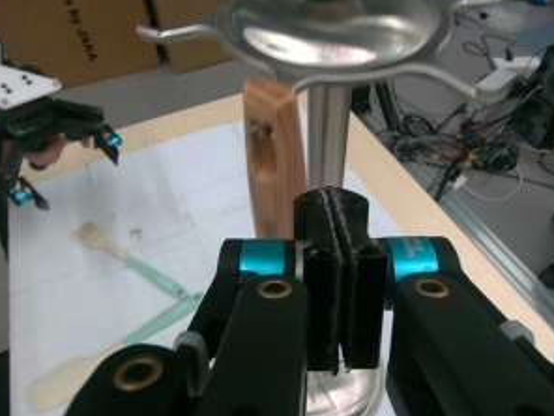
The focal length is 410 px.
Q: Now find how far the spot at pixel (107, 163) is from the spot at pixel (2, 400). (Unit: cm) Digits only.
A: 36
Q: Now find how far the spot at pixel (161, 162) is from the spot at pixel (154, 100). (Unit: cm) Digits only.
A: 130
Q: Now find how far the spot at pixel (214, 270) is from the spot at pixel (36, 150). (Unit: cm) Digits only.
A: 27
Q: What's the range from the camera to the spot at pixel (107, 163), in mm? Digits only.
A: 670
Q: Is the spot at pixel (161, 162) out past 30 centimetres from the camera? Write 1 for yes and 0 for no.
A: 1
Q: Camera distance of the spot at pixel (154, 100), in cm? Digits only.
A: 185
